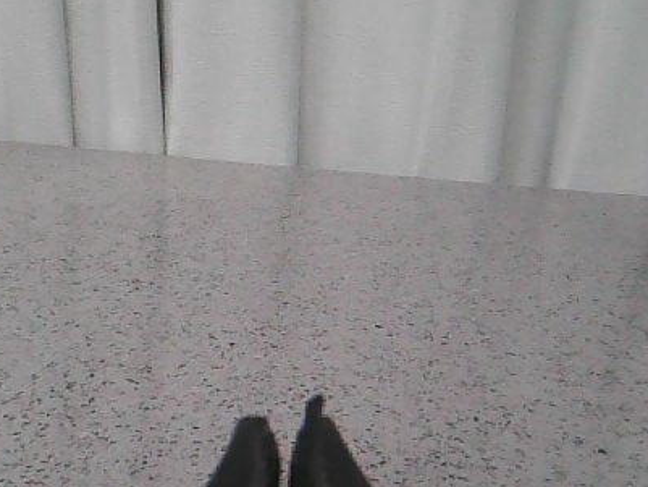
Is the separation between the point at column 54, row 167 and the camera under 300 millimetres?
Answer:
No.
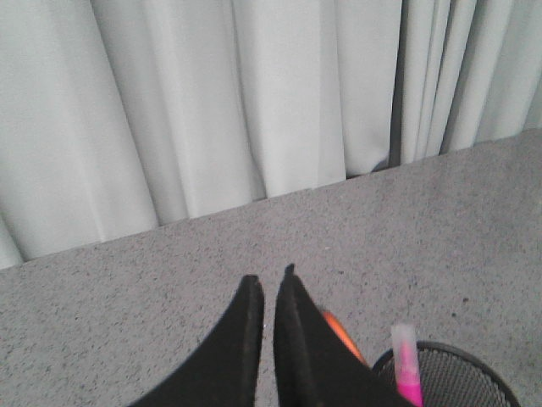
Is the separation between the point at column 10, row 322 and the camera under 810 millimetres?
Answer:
Yes.
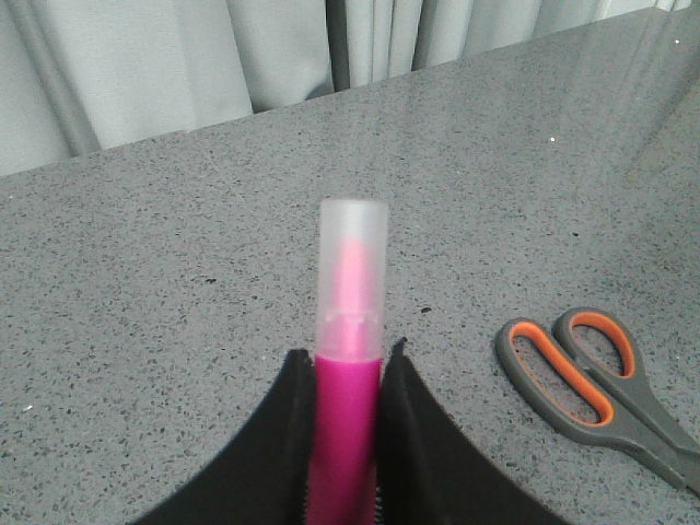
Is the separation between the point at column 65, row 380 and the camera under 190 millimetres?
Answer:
No.
